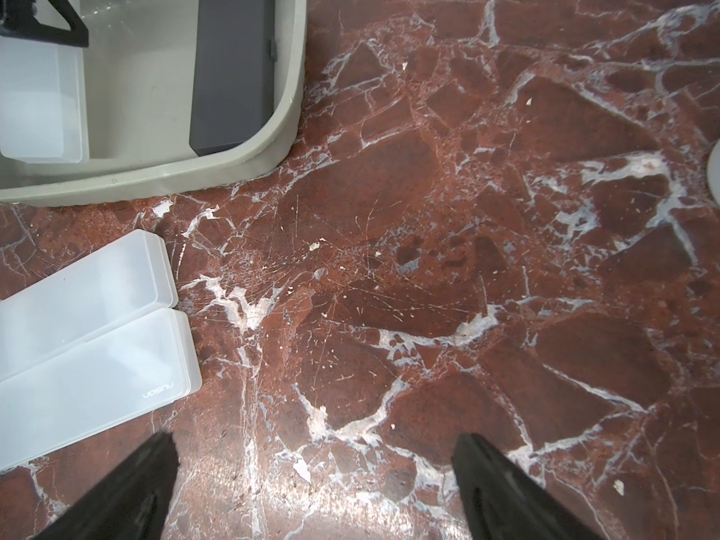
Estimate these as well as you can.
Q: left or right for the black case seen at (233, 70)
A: left
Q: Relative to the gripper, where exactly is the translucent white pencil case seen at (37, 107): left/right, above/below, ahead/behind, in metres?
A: left by 0.250, up by 0.090, forward by 0.236
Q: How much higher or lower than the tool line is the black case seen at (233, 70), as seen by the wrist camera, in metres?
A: up by 0.116
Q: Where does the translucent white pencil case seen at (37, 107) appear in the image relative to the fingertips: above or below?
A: above
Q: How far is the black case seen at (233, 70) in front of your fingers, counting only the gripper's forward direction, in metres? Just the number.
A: 0.246
